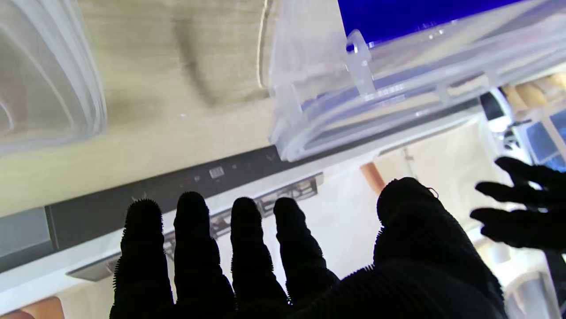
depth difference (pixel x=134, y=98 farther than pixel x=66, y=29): 66 mm
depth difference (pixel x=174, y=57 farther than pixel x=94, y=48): 26 mm
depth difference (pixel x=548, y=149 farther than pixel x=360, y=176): 634 mm
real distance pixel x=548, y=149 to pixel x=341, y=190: 1471 mm
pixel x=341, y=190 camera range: 581 mm
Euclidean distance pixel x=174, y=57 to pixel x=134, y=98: 48 mm
